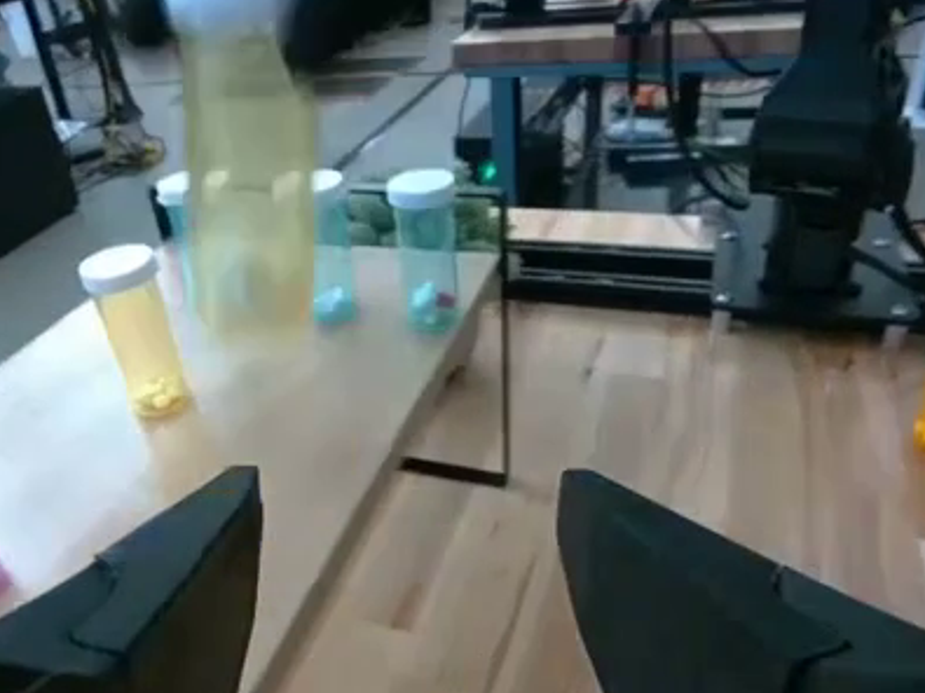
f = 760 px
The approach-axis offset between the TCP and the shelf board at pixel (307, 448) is 14.2cm.
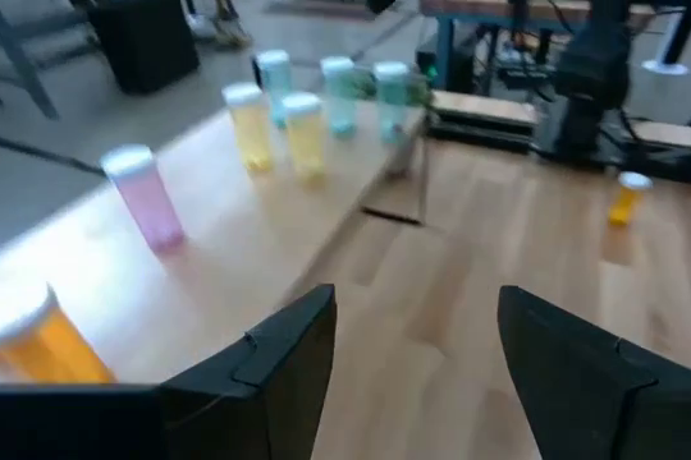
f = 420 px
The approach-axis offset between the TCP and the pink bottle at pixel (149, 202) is 13.8cm.
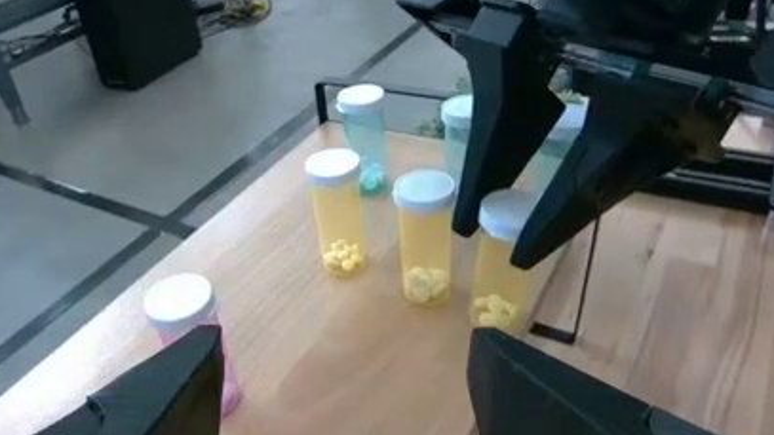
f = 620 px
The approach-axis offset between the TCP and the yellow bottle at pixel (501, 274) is 15.1cm.
